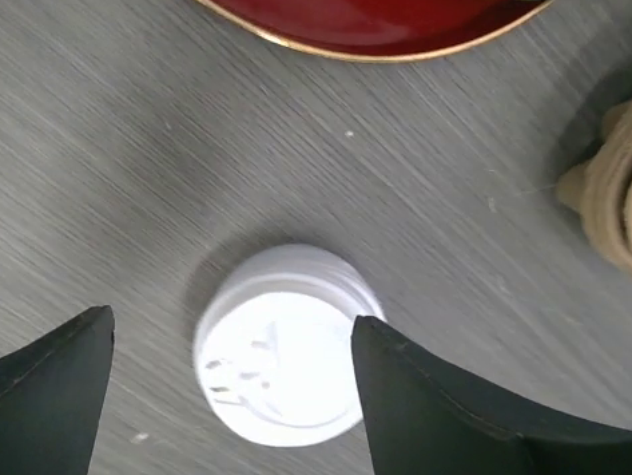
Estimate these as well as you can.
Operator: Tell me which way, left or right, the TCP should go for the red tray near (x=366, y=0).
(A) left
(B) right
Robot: (B) right
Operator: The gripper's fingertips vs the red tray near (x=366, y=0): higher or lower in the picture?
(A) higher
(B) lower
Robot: (B) lower
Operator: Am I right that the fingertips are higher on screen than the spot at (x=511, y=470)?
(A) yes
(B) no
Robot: (A) yes
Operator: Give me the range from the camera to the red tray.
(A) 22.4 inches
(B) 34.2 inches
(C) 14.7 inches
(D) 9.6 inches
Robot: (D) 9.6 inches
